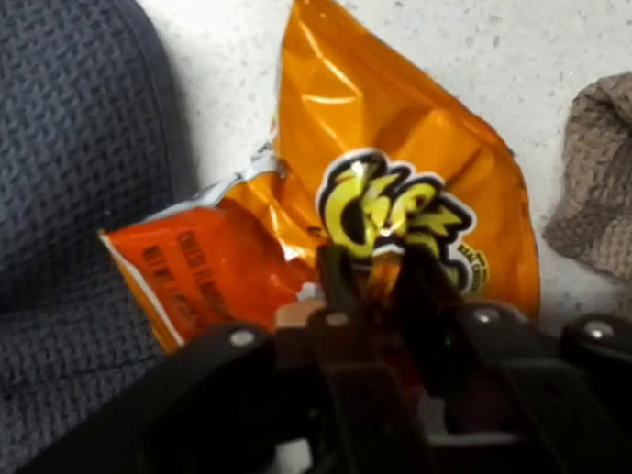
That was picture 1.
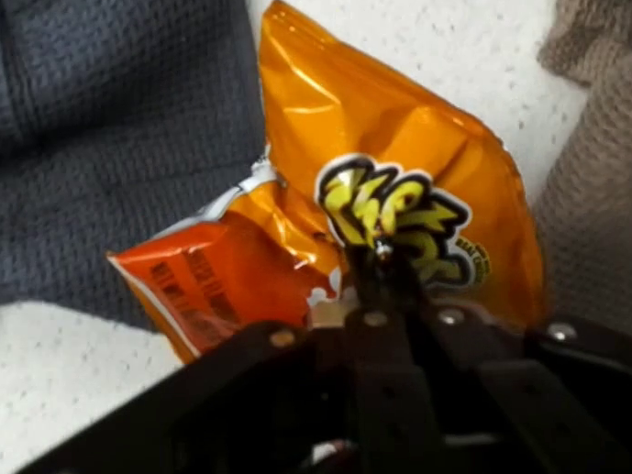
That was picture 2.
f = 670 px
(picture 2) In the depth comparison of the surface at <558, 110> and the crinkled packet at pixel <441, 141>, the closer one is the crinkled packet at pixel <441, 141>.
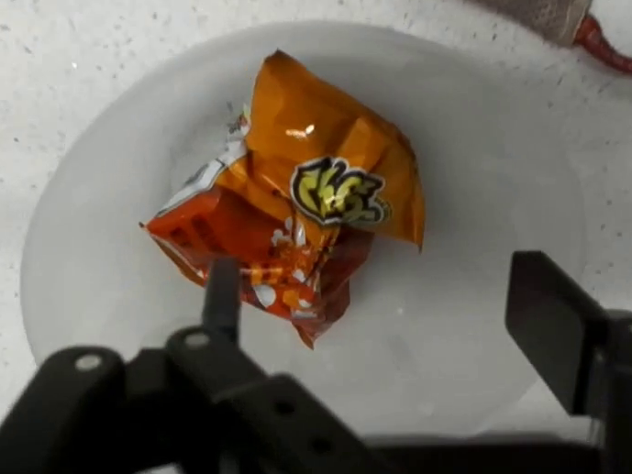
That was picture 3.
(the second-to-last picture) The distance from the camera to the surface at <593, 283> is 24.2 centimetres.
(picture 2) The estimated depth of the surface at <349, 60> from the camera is 15.4 centimetres.
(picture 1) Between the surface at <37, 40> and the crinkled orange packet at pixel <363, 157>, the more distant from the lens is the surface at <37, 40>.
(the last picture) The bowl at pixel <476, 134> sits 30.6 centimetres from the camera.
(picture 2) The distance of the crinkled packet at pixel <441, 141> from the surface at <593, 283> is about 12.1 centimetres.
